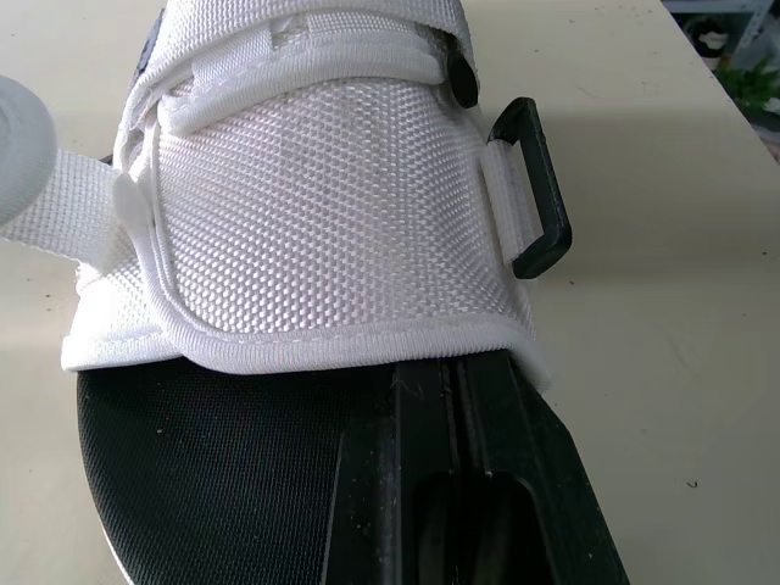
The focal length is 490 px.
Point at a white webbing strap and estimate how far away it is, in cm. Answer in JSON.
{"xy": [71, 224], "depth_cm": 8.8}
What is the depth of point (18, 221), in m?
0.085
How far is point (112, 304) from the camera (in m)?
0.092
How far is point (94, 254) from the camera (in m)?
0.091
